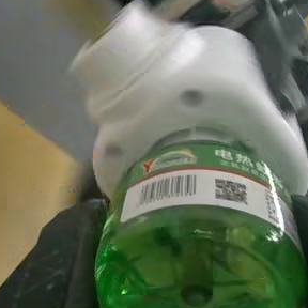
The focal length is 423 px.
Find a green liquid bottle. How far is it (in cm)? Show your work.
Pixel: (198, 266)
Endpoints: (99, 247), (299, 247)
Span in pixels = 299 − 99 = 200 px
Real span ≈ 3.6 cm
Depth = focal length × real span / span in pixels = 423 × 3.6 / 200 = 7.6 cm
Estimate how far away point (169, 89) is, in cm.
9.6
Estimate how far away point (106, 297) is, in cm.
7.9
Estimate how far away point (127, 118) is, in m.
0.102
